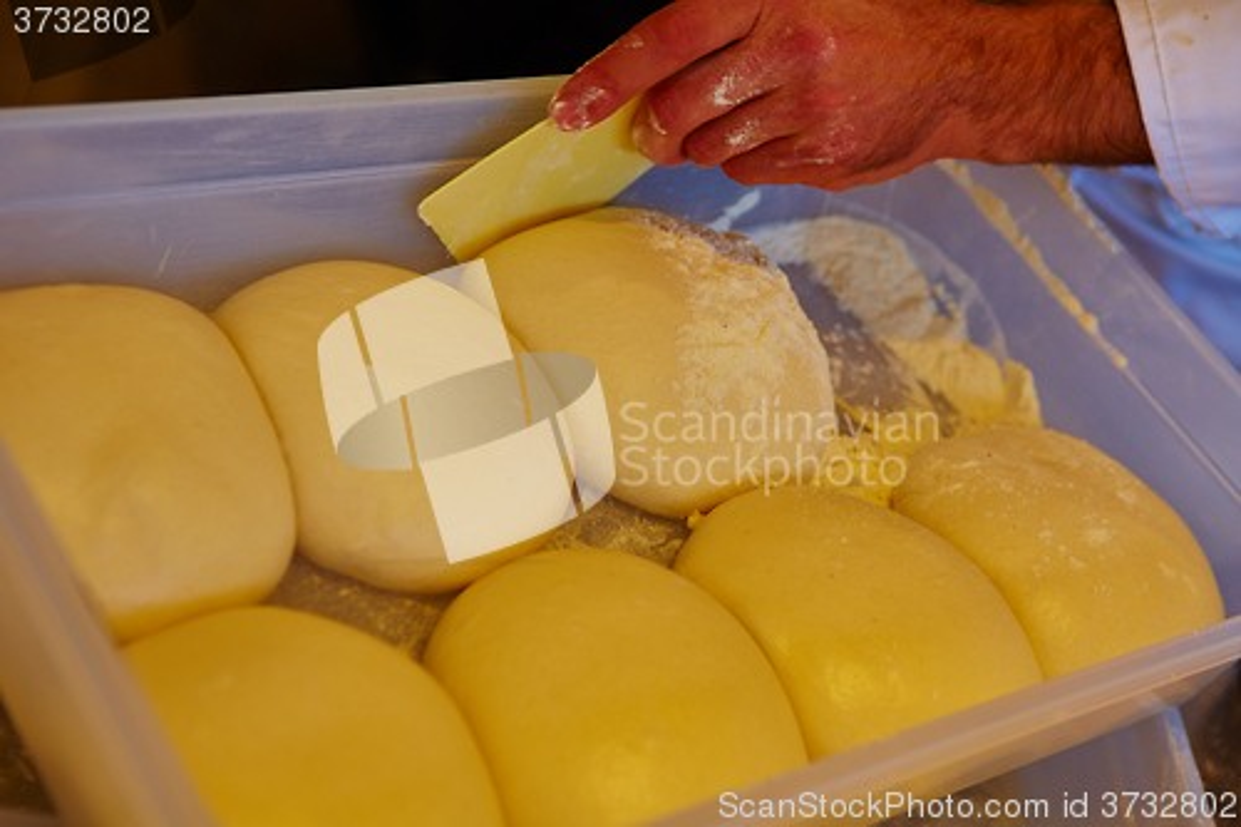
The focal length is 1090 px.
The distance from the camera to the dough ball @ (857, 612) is 0.44 metres.
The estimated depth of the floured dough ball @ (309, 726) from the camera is 0.34 metres.
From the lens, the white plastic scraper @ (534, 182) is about 0.50 metres away.
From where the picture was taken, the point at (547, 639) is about 0.39 metres away.
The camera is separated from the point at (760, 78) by 0.48 metres.
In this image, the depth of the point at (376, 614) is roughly 0.42 metres.
